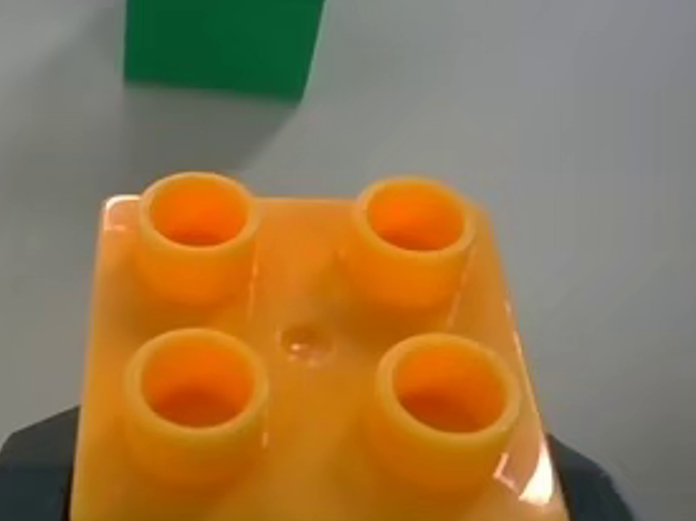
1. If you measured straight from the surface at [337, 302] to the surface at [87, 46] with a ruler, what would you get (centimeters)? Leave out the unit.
12.0
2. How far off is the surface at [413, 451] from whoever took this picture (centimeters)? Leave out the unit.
6.6
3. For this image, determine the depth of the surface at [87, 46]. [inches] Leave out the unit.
7.2
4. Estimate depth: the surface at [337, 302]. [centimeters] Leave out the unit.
8.0
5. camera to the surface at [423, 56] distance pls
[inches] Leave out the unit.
7.6
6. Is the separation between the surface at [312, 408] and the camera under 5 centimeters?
No
